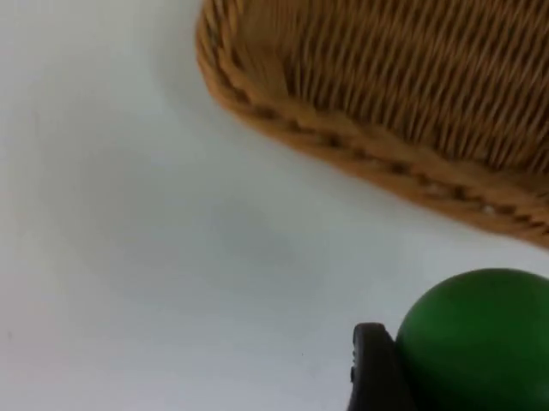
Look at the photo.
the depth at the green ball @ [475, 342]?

0.093m

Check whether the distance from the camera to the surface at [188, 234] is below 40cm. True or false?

true

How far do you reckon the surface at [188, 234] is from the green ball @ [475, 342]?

0.184m

